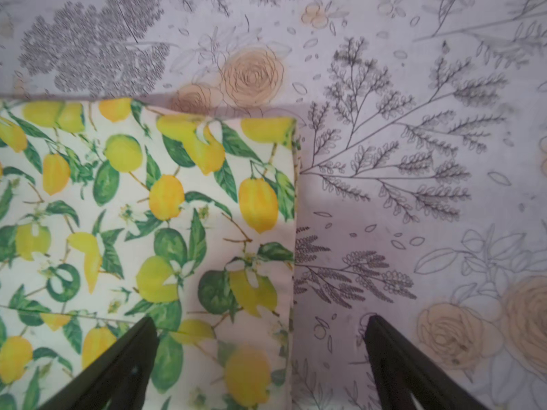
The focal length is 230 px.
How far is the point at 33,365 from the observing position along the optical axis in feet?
0.411

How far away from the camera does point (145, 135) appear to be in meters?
0.121

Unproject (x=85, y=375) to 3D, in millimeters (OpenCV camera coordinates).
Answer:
(-54, 46, 64)

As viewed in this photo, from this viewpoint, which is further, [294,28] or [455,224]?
[294,28]

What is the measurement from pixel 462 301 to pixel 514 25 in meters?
0.137

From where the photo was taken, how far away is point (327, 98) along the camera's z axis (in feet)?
0.438

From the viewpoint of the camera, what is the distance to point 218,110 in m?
0.141

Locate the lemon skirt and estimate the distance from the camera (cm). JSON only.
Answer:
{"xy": [115, 213], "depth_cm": 12.8}

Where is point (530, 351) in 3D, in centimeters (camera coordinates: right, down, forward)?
(11.1, 5.9, 10.7)

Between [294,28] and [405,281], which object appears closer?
[405,281]

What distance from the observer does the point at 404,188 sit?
12.2 centimetres

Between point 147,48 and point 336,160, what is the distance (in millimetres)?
148

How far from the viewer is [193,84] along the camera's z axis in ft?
0.479

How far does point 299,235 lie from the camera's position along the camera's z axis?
0.125 meters

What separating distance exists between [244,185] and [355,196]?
2.30 inches

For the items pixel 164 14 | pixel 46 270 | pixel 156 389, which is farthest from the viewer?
pixel 164 14

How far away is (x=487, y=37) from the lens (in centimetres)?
12.8

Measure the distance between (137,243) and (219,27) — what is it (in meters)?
0.139
